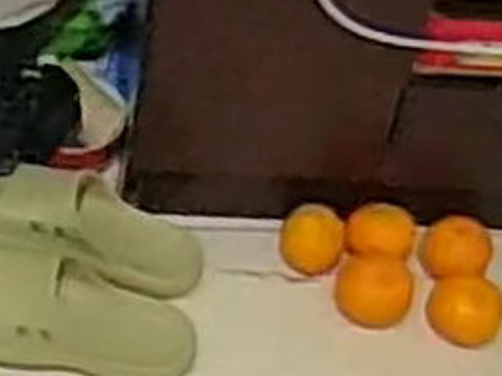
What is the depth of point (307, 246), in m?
1.301
